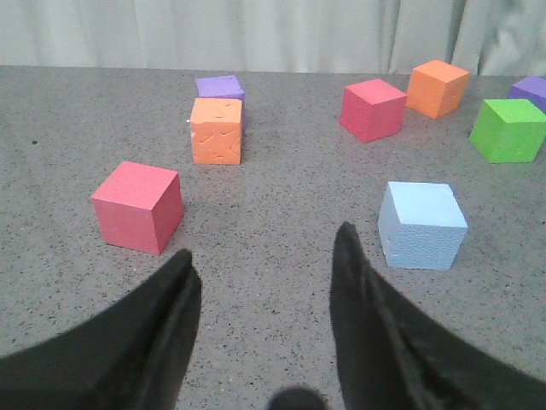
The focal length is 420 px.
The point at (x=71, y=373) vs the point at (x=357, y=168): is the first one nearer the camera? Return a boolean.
True
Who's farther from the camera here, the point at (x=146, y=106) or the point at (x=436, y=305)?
point at (x=146, y=106)
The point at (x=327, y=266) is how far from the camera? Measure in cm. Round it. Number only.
41
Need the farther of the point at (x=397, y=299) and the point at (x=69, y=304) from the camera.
point at (x=69, y=304)
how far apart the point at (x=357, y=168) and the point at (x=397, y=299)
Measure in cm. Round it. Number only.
45
